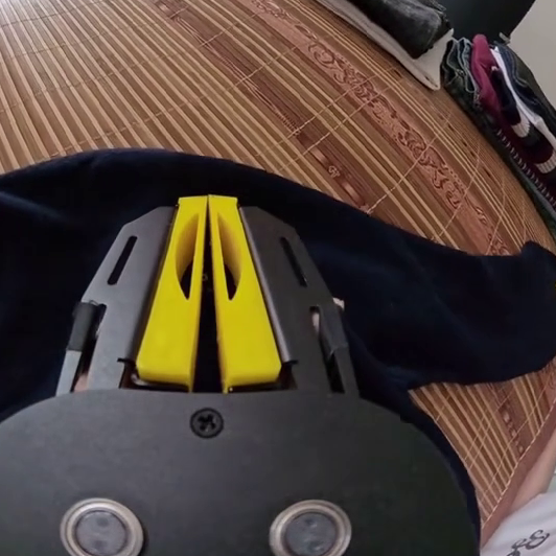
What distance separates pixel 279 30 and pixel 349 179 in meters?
0.20

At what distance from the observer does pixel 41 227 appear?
5.34 inches

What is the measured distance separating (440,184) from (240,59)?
26.3 cm

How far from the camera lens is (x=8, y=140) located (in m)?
0.14

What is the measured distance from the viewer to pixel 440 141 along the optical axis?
1.070ft

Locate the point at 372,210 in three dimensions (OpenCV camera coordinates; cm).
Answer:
(9.2, -6.0, 27.6)

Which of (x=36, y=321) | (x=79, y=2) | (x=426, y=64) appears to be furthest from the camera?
(x=426, y=64)

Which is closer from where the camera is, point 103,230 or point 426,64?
point 103,230

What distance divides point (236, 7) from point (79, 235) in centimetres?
32.9

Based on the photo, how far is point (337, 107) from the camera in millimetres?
276

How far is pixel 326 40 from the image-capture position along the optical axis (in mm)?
293

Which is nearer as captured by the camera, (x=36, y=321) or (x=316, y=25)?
(x=36, y=321)

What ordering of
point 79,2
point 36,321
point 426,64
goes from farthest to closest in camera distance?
point 426,64 → point 79,2 → point 36,321

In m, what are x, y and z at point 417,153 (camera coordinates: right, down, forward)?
(0.164, -0.128, 0.300)

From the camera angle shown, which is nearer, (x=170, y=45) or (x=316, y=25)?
(x=170, y=45)

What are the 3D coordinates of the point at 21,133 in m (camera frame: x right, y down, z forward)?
(-0.194, -0.101, 0.145)

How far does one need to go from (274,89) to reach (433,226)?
21.8cm

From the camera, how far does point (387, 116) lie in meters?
0.30

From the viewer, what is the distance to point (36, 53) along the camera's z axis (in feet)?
0.50

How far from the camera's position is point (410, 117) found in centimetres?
31.3

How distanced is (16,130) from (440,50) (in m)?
0.78

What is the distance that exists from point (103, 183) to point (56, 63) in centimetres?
16.3

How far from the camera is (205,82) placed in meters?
0.24
